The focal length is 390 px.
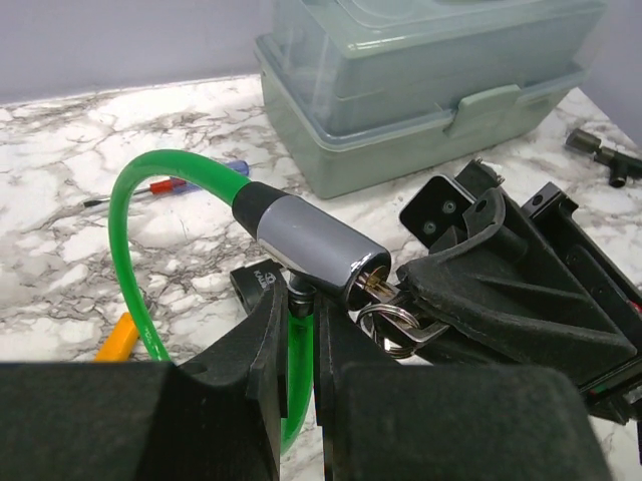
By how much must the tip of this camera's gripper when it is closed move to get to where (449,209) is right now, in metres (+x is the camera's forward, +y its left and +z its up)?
(0.094, -0.084, 0.041)

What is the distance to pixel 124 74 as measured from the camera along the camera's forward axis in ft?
1.849

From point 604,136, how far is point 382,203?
1.440 ft

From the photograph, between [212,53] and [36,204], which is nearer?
[36,204]

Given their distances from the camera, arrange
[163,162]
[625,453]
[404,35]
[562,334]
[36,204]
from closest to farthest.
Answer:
[562,334] → [163,162] → [404,35] → [625,453] → [36,204]

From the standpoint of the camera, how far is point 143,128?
0.535 metres

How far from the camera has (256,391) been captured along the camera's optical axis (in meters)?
0.070

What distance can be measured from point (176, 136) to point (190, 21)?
0.161 m

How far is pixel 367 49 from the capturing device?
0.344 meters

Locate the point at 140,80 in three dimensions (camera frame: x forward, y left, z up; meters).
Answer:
(0.578, 0.272, 0.245)

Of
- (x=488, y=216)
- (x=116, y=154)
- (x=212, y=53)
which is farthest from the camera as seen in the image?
(x=212, y=53)

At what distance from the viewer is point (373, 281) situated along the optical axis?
0.384 ft

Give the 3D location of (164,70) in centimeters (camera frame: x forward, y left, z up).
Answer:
(58.0, 23.9, 26.0)

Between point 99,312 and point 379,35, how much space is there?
0.381 m

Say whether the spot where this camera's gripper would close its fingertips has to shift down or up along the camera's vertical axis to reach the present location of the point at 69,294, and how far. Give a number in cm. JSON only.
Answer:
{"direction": "down", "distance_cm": 3.2}

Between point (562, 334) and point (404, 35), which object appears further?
point (404, 35)

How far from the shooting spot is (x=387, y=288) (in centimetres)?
11.6

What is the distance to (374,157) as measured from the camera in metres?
0.460

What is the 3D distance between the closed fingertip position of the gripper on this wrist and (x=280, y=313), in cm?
3.7

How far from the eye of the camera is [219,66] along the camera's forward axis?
607mm

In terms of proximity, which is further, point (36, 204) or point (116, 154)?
point (116, 154)

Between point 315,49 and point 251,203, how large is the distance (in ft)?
0.999

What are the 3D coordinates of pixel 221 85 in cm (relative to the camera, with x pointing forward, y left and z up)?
(60.1, 15.8, 24.6)

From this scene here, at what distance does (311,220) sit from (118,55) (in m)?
0.565

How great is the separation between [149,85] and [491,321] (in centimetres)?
62.0

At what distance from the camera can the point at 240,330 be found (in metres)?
0.098

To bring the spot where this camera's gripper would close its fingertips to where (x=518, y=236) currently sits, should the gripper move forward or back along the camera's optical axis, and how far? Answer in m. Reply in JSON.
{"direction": "forward", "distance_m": 0.021}
